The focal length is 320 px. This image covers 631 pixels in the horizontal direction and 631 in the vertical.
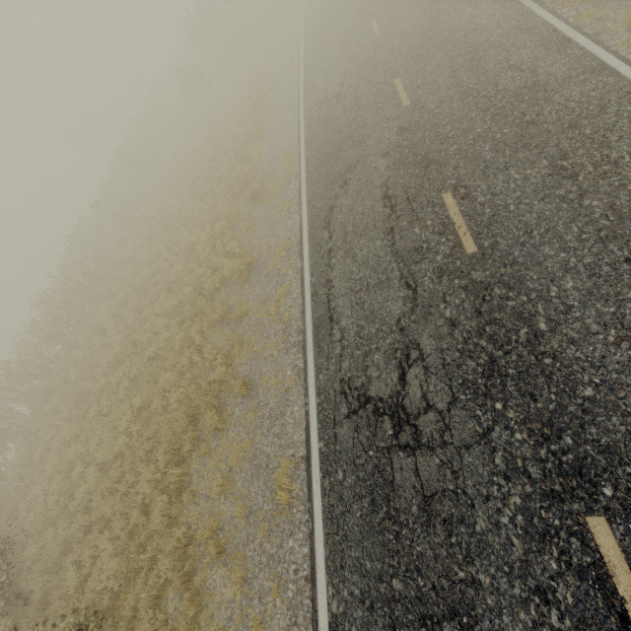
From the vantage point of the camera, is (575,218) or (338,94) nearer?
(575,218)

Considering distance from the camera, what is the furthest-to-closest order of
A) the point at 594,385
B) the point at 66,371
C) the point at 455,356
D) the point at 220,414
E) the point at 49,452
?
the point at 66,371 > the point at 49,452 > the point at 220,414 > the point at 455,356 > the point at 594,385

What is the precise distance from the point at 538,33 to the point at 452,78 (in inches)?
79.1

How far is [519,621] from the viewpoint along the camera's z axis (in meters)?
3.44

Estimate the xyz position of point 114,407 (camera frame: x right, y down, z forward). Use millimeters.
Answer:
(-6071, 2789, 9547)

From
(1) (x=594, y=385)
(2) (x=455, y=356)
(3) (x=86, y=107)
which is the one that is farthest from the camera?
(3) (x=86, y=107)

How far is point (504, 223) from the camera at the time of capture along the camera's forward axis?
5.73 meters

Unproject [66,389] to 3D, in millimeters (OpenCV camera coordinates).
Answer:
(-9962, 2979, 12625)

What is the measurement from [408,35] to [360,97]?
111 inches

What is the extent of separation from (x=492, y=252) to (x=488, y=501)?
392 cm

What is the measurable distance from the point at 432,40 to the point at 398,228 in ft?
24.8

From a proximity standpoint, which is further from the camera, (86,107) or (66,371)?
(86,107)

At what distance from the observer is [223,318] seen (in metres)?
8.96

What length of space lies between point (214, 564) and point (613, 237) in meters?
8.72

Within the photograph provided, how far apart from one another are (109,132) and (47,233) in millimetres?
21563

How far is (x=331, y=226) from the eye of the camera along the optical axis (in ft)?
27.6

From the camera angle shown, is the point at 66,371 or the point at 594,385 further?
the point at 66,371

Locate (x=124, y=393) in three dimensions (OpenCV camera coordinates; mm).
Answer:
(-6004, 2467, 9930)

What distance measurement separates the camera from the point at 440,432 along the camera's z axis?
4.70 meters

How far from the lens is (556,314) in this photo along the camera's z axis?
461 centimetres

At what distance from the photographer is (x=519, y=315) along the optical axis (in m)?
4.86

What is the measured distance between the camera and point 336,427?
5.70m
